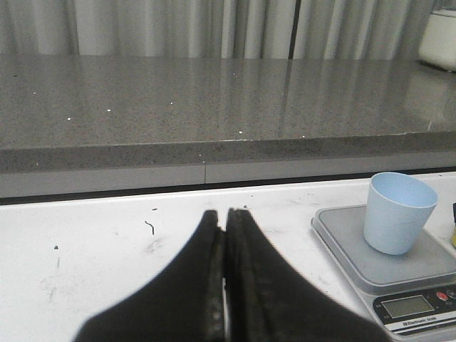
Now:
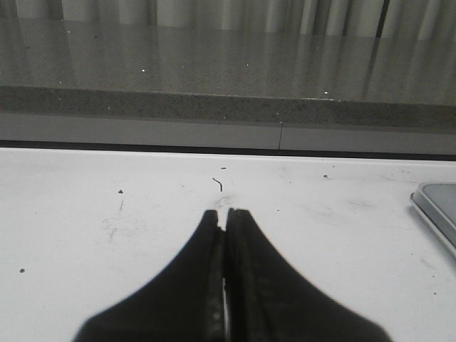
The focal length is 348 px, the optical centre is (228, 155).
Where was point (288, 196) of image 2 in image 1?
hidden
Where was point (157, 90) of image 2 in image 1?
[84, 143]
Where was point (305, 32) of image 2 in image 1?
[226, 56]
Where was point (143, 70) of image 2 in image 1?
[69, 119]
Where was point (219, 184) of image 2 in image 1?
[151, 227]
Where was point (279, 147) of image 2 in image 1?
[204, 181]
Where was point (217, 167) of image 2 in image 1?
[149, 208]
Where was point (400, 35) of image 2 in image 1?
[309, 55]
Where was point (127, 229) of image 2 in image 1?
[66, 286]
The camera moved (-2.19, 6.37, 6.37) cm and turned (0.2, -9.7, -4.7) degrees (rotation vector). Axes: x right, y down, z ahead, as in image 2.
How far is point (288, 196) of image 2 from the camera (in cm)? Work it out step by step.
Same point in image 1: hidden, so can't triangulate
Depth by eye ≈ 45.5 cm
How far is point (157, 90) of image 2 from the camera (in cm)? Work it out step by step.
Same point in image 1: (84, 143)
Lens distortion: small
Corrected for the turn = (84, 143) rotated by (-0.2, 9.7, 4.7) degrees = (150, 136)
Parallax in y = 136 − 90 = 46 px
Pixels from centre = 136 − 155 = -19 px
Depth = (focal length × move down − pixels from centre × move ahead) / parallax = (348 × 6.37 − (-19) × 6.37) / 46 = (2216.76 − (-121.03)) / 46 = 2337.79 / 46 = 50.8 cm
